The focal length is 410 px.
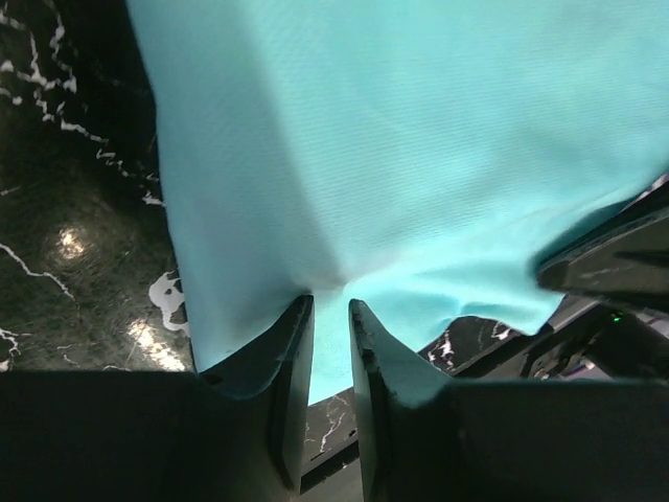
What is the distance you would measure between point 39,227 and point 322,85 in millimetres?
88

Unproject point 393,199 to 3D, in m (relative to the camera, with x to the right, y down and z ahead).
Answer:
(0.017, -0.017, 0.122)

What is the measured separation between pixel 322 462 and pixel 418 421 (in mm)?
289

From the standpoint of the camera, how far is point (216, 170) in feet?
0.354

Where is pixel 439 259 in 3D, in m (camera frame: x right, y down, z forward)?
(0.040, 0.002, 0.158)

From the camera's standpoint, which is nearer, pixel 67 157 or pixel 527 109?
pixel 67 157

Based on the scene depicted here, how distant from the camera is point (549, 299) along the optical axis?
0.222m

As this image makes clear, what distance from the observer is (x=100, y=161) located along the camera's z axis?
111mm

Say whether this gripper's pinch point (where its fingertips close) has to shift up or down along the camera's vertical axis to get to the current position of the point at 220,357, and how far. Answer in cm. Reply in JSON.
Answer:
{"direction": "down", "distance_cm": 1.8}

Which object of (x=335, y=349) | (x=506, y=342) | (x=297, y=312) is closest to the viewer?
(x=297, y=312)

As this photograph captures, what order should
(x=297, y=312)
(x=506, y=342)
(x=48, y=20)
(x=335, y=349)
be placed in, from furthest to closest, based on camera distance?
(x=506, y=342) → (x=335, y=349) → (x=297, y=312) → (x=48, y=20)

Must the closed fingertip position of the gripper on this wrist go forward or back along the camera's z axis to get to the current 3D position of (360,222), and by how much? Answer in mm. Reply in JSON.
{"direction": "back", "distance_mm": 25}

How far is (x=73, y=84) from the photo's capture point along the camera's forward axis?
0.322ft

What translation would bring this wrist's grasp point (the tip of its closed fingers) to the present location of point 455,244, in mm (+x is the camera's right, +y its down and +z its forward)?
(46, -23, 1)

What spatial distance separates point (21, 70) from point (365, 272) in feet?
0.350

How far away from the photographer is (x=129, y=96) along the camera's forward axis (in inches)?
4.15

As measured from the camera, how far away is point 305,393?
4.94 inches

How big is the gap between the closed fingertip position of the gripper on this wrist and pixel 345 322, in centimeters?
1.2

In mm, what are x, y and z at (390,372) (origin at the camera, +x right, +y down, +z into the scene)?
(11, 23, 79)

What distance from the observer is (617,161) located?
0.487 ft

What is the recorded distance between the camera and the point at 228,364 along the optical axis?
0.084m

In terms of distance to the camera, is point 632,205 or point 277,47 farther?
point 632,205

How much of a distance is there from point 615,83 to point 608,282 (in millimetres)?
90

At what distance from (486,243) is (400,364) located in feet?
0.318

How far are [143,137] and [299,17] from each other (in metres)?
0.055

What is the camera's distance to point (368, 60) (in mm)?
101

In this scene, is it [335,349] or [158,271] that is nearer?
[158,271]
